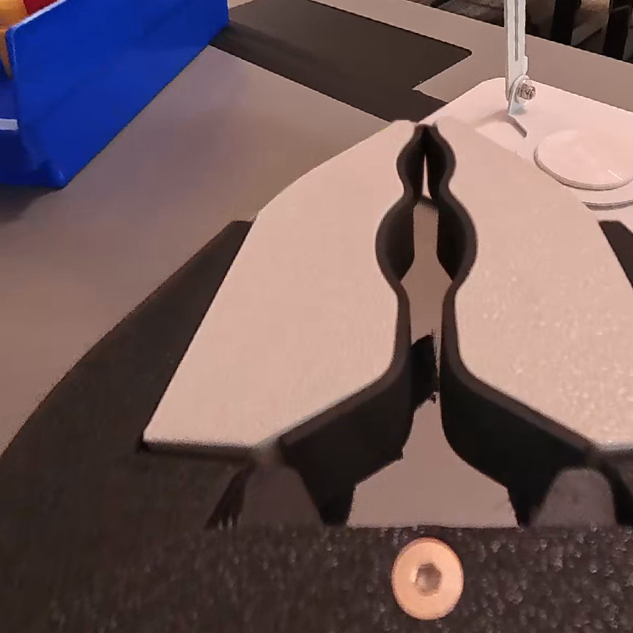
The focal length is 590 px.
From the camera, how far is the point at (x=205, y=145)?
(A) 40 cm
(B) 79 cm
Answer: (A)
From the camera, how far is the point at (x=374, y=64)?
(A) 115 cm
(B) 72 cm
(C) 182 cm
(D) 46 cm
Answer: (D)
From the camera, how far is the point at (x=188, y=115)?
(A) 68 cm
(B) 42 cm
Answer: (B)
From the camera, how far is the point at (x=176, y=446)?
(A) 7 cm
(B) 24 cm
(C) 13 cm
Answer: (A)
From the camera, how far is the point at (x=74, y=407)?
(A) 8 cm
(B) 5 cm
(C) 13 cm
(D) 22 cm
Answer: (A)
